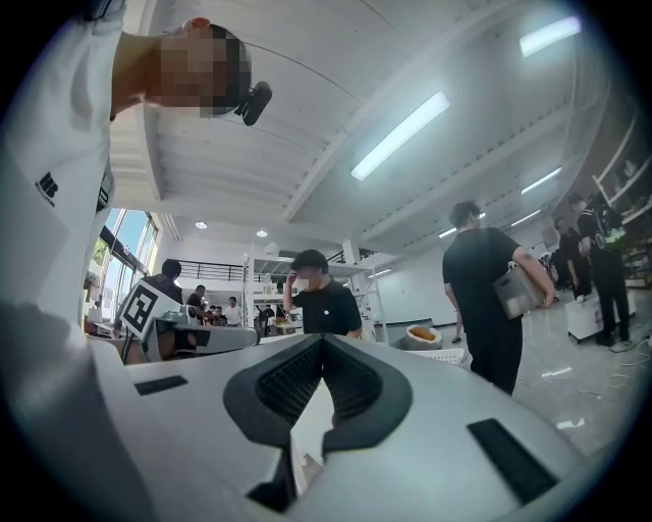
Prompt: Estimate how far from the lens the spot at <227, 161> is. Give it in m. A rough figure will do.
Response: I'd say 1.58 m.

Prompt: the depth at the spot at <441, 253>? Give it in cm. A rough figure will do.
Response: It's roughly 470 cm from the lens.

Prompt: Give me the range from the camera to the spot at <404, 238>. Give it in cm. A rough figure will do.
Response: Its depth is about 435 cm.

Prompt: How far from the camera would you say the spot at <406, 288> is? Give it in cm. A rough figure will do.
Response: 566 cm from the camera.

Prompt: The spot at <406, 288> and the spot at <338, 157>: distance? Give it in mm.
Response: 5653 mm

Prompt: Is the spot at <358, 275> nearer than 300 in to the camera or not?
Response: yes

